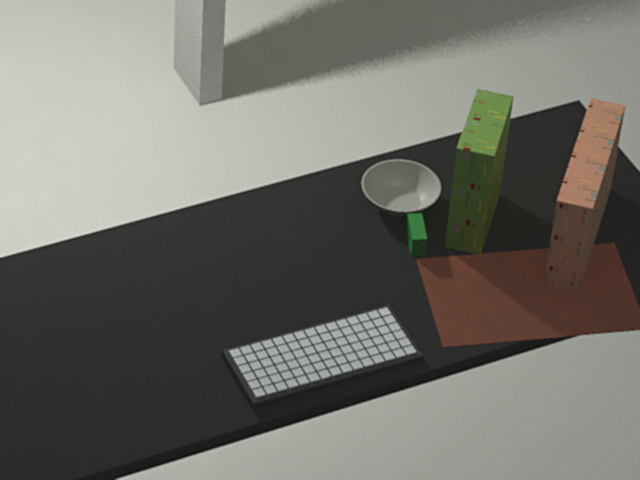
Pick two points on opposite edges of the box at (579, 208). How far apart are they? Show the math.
Actual span ≈ 33.7 cm
Edges: (555, 287), (612, 103)
Span in the image = sqrt((612 - 555)^2 + (287 - 103)^2) = 193 px
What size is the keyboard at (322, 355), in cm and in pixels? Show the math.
Actual span ≈ 29.9 cm
Edges: (236, 379), (407, 332)
Span in the image = sqrt((407 - 236)^2 + (379 - 332)^2) = 177 px
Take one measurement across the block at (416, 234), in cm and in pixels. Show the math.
Actual span ≈ 7.4 cm
Edges: (412, 214), (420, 255)
Span in the image = sqrt((420 - 412)^2 + (255 - 214)^2) = 42 px
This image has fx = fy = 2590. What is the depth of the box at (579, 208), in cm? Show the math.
Distance from the camera = focal length * actual span / span in the image = 2590 * 33.7 / 193 = 452.2 cm
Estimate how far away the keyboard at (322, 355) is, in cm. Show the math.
Distance from the camera = focal length * actual span / span in the image = 2590 * 29.9 / 177 = 437.5 cm
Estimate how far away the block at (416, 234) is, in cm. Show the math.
Distance from the camera = focal length * actual span / span in the image = 2590 * 7.4 / 42 = 456.3 cm
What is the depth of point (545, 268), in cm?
438.5
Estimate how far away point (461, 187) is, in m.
4.31
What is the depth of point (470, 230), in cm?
437.0
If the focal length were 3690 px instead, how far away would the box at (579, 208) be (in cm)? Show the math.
Distance from the camera = focal length * actual span / span in the image = 3690 * 33.7 / 193 = 644.3 cm
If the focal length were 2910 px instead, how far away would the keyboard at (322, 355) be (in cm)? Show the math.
Distance from the camera = focal length * actual span / span in the image = 2910 * 29.9 / 177 = 491.6 cm
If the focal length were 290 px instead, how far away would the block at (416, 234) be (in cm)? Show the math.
Distance from the camera = focal length * actual span / span in the image = 290 * 7.4 / 42 = 51.1 cm
